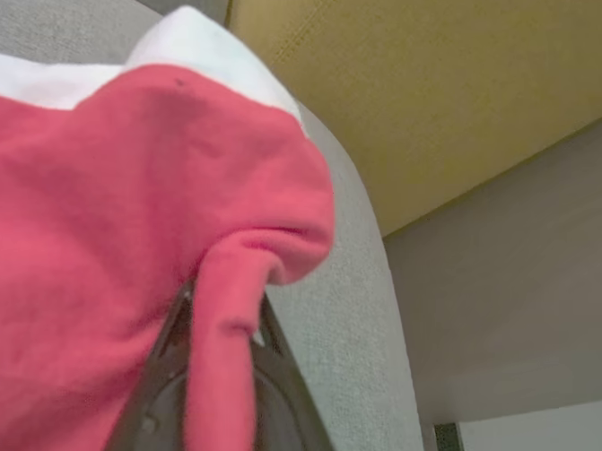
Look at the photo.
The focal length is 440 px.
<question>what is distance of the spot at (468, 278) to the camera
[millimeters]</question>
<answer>520</answer>
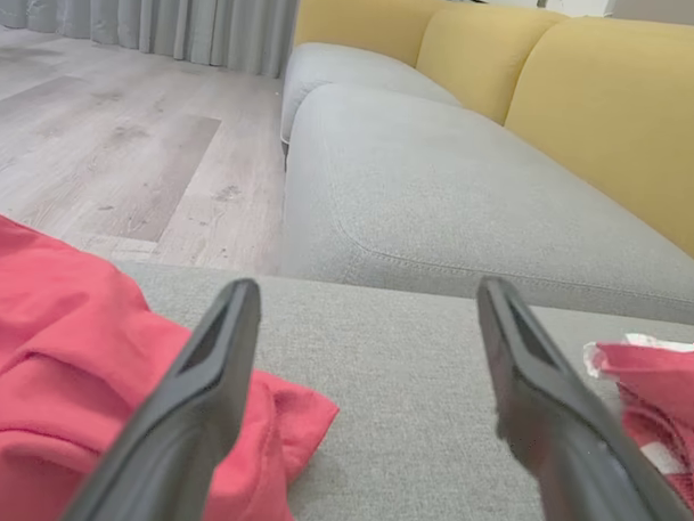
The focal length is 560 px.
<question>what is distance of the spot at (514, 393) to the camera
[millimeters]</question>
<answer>81</answer>
